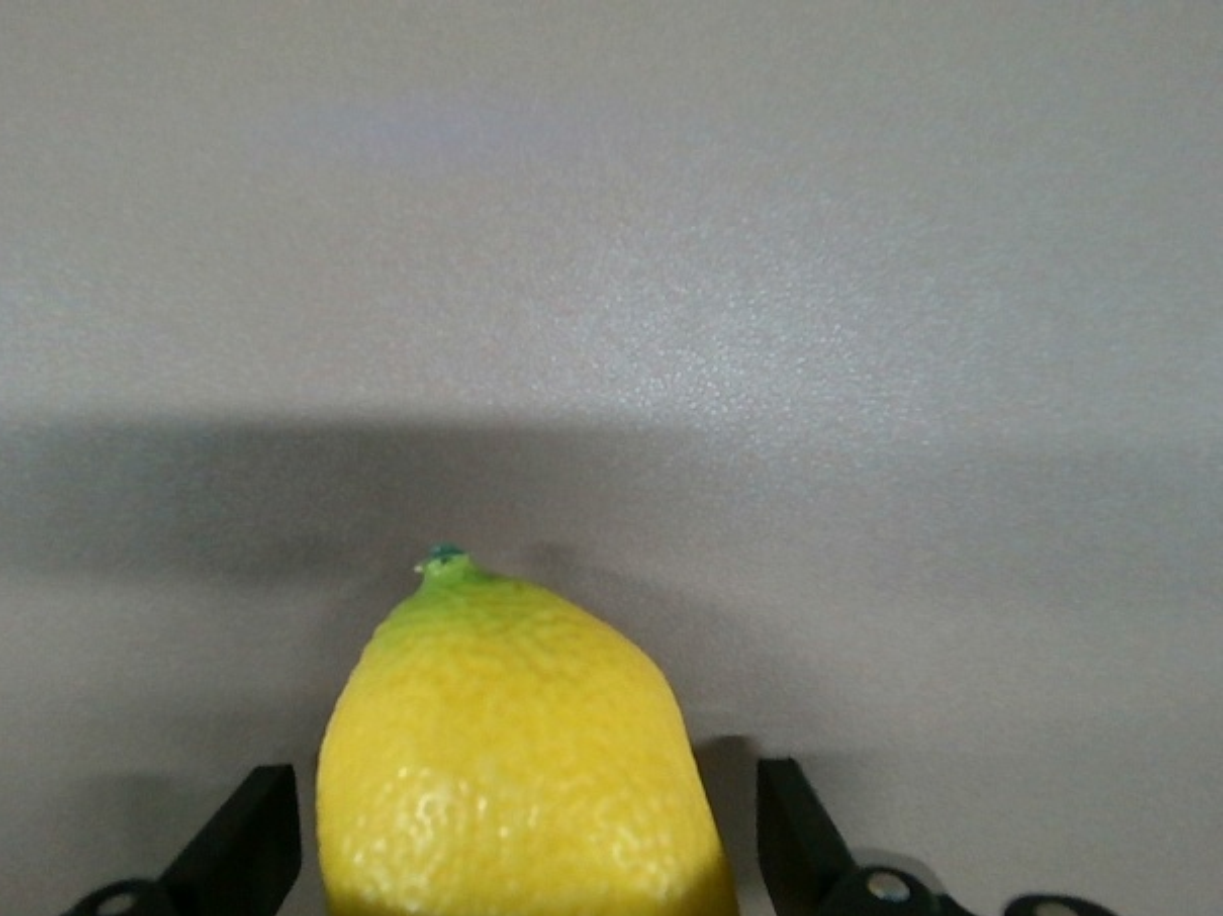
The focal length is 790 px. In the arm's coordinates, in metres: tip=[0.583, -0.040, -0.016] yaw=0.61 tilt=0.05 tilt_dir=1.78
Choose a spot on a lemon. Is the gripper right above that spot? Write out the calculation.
Lemon: at (516, 813)
Spot straight below the gripper: (529, 773)
Gap right in the picture ≈ 0.002 m
Gap up in the picture ≈ 0.023 m (as if seen from straight overhead; perspective puts the point's pixel below the landing spot)
Picture right, in the arm's axes = (cos(yaw), sin(yaw)) = (cos(0.61), sin(0.61)) = (0.820, 0.573)
Picture up, in the arm's axes = (-sin(yaw), cos(yaw)) = (-0.573, 0.820)
Move = gap right × picture right + gap up × picture up = 0.002 × (0.820, 0.573) + 0.023 × (-0.573, 0.820) = (-0.012, 0.020) m
Goal = tip + move = (0.583, -0.040) + (-0.012, 0.020) = (0.571, -0.020) m
Distance to move = √((-0.012)² + 0.020²) = 0.023 m
Lined up (within 0.02 m)? 0.023 ≥ 0.02, so no
